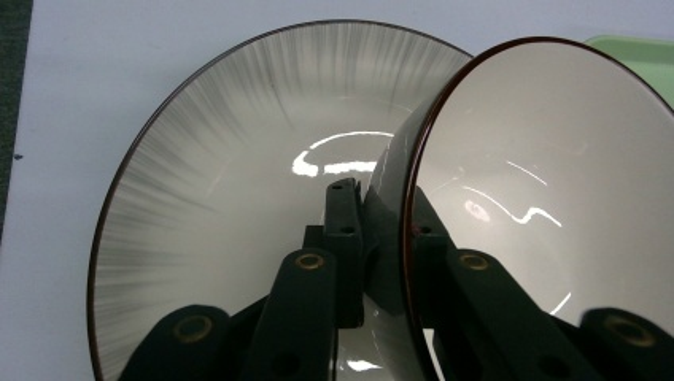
Operator: please estimate depth for the spot at pixel column 449, row 254
A: 13.1 cm B: 21.9 cm C: 7.8 cm
Robot: C
Operator: please estimate depth for the spot at pixel column 568, row 72
A: 13.7 cm B: 7.2 cm
Robot: A
Operator: please estimate depth for the spot at pixel column 644, row 153
A: 30.0 cm B: 16.0 cm
Robot: B
